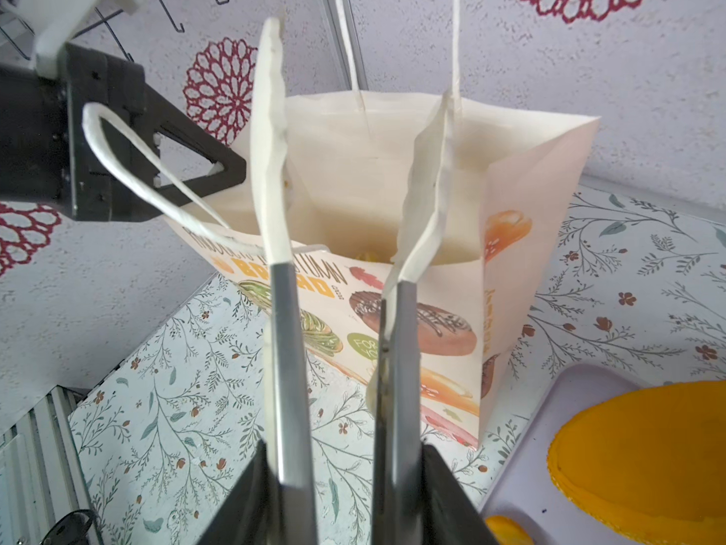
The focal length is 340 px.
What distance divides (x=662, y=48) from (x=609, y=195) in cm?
15.5

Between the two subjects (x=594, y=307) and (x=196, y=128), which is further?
(x=594, y=307)

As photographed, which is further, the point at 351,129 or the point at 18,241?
the point at 18,241

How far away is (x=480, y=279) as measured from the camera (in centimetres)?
13.5

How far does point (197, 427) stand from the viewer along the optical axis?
416mm

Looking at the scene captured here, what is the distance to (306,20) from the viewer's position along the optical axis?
57.8 cm

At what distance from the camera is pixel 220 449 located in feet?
1.28

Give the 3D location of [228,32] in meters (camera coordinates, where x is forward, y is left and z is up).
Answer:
(0.495, 0.203, 0.339)

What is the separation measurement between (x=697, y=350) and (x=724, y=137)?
0.23 meters

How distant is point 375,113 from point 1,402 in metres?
0.66

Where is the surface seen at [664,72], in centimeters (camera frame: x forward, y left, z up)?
(38.3, -33.1, 20.6)

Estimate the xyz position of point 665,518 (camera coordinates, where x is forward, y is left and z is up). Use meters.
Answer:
(0.229, -0.199, -0.152)

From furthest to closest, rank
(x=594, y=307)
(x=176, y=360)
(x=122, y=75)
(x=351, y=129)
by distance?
(x=176, y=360) > (x=594, y=307) > (x=351, y=129) > (x=122, y=75)

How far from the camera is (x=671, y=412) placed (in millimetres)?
265

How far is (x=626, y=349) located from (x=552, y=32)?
360 millimetres

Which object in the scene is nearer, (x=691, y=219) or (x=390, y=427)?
(x=390, y=427)

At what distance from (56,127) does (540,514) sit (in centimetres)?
40.8

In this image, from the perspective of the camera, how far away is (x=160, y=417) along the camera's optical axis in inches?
17.18

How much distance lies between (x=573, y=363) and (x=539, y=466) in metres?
0.10

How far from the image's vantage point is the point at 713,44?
1.136 feet

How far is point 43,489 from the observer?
1.375ft

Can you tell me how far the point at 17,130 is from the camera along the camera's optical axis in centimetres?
13.2

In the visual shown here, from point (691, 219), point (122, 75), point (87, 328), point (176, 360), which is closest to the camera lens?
point (122, 75)
